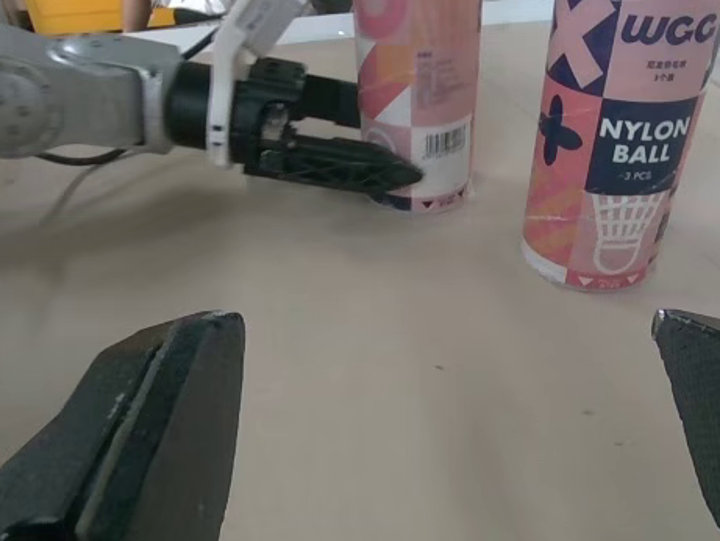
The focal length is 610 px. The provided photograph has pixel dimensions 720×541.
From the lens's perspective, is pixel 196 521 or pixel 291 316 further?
pixel 291 316

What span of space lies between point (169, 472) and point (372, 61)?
10.76 inches

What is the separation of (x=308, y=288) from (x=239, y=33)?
129 mm

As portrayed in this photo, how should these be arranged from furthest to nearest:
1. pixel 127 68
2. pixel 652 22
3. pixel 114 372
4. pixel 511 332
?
pixel 127 68, pixel 511 332, pixel 652 22, pixel 114 372

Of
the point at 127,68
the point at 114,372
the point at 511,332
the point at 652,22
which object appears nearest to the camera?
the point at 114,372

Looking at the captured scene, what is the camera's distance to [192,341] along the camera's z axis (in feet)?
0.256

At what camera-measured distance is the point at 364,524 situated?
0.193 metres

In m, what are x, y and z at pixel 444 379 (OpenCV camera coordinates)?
(0.033, 0.043, 0.242)

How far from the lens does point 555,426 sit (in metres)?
0.220

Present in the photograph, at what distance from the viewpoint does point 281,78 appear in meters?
0.332

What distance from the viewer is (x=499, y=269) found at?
29.9 centimetres

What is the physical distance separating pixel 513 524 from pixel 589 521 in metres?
0.024

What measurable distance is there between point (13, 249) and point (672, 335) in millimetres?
334

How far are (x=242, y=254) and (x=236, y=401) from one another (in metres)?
0.231

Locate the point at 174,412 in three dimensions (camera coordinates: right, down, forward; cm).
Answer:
(-2.0, 1.5, 6.8)

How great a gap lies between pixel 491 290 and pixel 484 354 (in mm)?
43

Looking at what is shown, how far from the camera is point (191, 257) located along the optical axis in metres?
0.319

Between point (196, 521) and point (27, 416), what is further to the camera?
point (27, 416)

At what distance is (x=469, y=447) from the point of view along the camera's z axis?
21.4 cm

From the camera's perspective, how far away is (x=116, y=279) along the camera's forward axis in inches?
12.06

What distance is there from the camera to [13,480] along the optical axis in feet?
0.194

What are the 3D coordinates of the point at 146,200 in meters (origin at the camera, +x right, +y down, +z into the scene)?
(-0.125, -0.041, 0.368)
